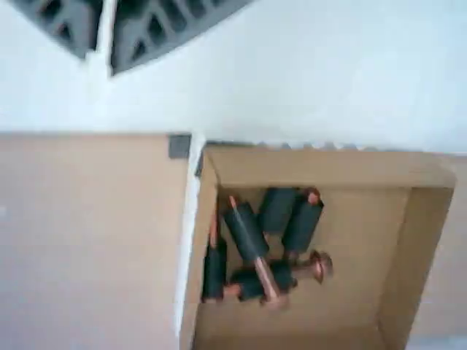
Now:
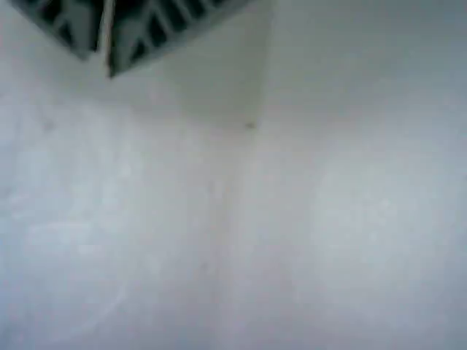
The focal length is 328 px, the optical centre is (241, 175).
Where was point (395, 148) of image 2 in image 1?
out of view
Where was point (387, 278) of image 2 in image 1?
out of view
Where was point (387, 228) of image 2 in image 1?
out of view
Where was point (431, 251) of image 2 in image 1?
out of view
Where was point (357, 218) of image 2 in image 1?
out of view
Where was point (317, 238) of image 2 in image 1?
out of view
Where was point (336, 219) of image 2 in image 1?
out of view
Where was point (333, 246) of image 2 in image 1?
out of view
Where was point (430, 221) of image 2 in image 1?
out of view
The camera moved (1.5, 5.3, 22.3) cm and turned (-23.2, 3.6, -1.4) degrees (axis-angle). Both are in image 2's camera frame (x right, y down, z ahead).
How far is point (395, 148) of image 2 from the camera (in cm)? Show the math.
Match in image 1: out of view, so can't triangulate
Depth by eye: about 14.8 cm
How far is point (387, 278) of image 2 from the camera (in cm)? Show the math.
Match in image 1: out of view, so can't triangulate
Depth by eye: about 14.3 cm
